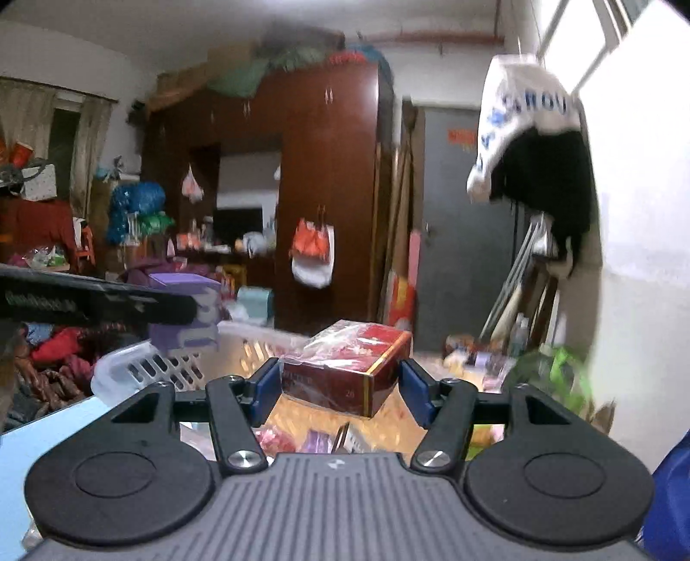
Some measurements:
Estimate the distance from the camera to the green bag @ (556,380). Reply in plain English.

It's 0.51 m away.

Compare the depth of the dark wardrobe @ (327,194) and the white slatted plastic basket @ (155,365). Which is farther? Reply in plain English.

That's the dark wardrobe.

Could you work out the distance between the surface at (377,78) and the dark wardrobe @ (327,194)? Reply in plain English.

roughly 1.04 m

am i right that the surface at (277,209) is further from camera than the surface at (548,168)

yes

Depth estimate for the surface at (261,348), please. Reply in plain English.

0.35 m or so.

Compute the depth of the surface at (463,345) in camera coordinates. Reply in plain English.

Maybe 1.54 m.

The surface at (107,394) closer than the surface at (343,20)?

yes

